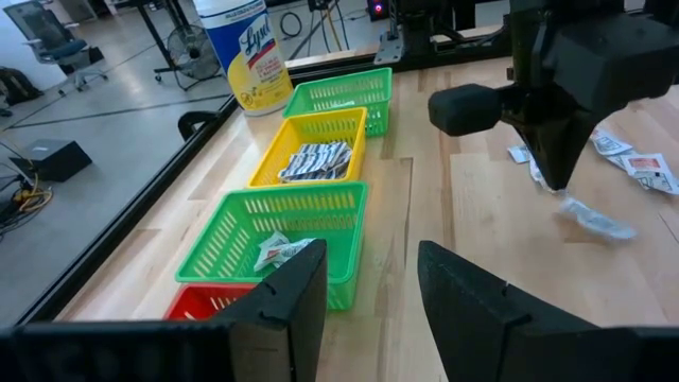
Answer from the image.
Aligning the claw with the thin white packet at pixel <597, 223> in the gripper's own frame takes 8 inches right and 3 inches down.
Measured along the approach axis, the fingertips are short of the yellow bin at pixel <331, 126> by 15 inches.
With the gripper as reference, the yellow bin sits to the left.
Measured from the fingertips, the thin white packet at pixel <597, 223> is 11 inches away.
